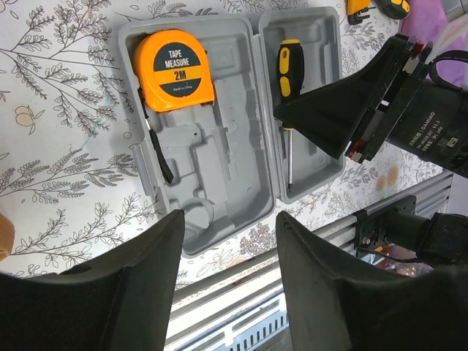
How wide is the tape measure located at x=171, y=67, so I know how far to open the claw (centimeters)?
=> 5.8 cm.
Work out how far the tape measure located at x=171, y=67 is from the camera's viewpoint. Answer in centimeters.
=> 21.5 cm.
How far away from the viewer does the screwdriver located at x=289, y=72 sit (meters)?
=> 0.272 m.
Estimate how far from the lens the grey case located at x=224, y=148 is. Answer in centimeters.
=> 27.7 cm.
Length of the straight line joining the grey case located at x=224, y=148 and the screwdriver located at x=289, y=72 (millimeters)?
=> 95 mm.
